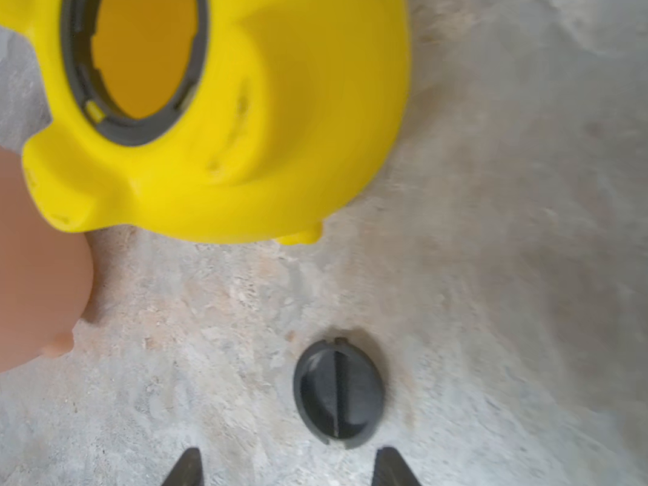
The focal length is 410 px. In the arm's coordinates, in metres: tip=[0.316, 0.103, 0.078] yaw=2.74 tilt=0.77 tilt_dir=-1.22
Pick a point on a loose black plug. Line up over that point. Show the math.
Loose black plug: at (338, 393)
Spot straight below the gripper: (389, 394)
Offset right in the image ≈ -0.019 m
Offset up in the image ≈ -0.002 m
Image right, in the arm's axes = (cos(yaw), sin(yaw)) = (cos(2.74), sin(2.74)) = (-0.920, 0.391)
Image up, in the arm's axes = (-sin(yaw), cos(yaw)) = (-0.391, -0.920)
Move = offset right * image right + offset up * image up = -0.019 * (-0.920, 0.391) + (-0.002) * (-0.391, -0.920) = (0.018, -0.006) m
New position = tip + move = (0.316, 0.103) + (0.018, -0.006) = (0.334, 0.097) m
Distance to move = sqrt(0.018^2 + (-0.006)^2) = 0.019 m
Lined up already (within 0.02 m)? 0.019 < 0.02, so yes
